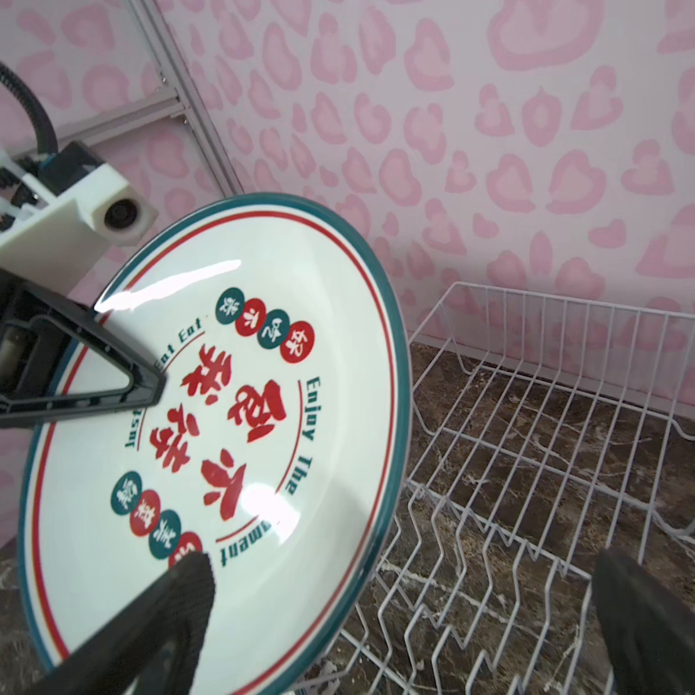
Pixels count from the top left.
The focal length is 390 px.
> What is the fingertip distance to the round plate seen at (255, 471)?
~88 mm.
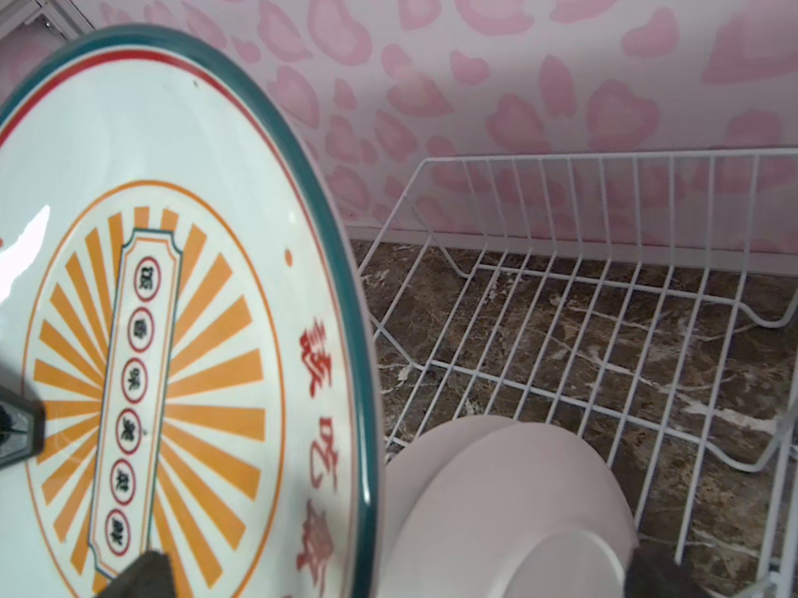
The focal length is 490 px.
> What is the fingertip distance to the dish rack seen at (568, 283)?
~412 mm.
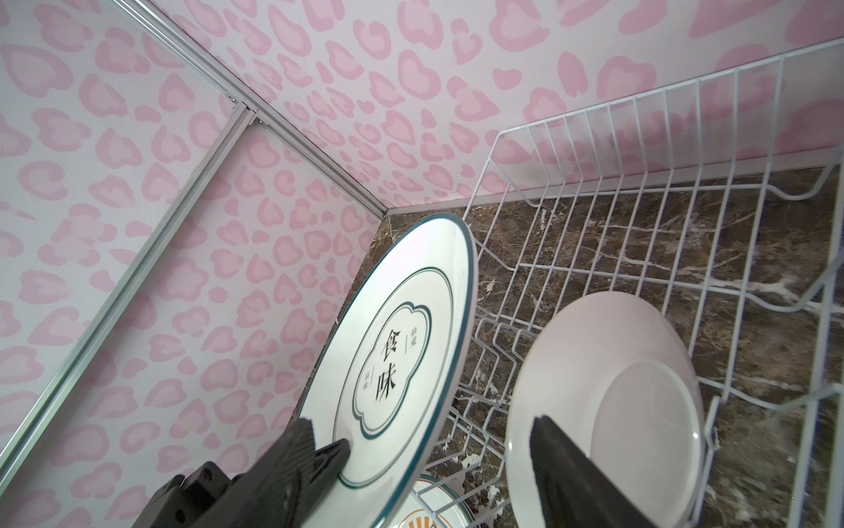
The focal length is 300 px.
> What is the fingertip distance to the round white plate seen at (608, 376)?
~170 mm.
